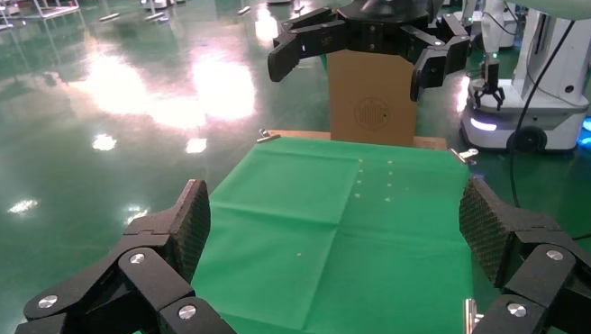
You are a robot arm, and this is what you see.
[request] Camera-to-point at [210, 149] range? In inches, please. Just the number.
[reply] 114.6
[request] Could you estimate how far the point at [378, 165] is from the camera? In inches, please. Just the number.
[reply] 42.2
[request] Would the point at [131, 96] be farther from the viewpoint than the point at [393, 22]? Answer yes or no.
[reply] yes
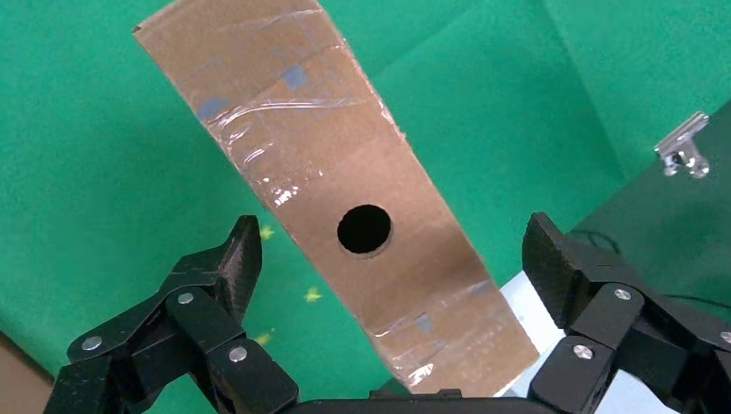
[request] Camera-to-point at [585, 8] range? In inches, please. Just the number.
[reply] 17.0
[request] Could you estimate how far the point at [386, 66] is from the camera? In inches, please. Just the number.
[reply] 15.0
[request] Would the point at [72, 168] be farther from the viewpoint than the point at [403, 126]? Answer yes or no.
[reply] no
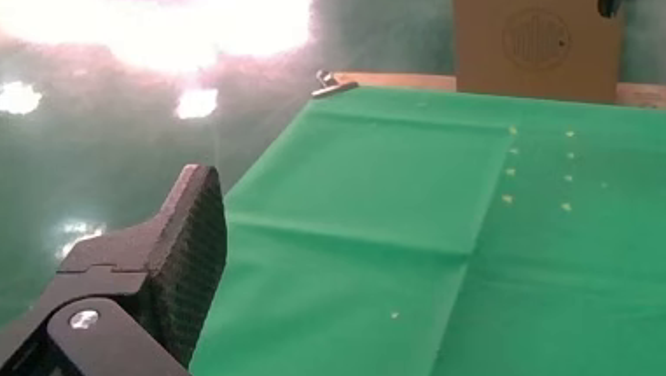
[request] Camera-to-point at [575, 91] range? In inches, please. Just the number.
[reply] 77.0
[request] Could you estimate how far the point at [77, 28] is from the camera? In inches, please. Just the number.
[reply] 143.0
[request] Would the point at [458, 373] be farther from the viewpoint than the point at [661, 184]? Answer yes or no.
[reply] no
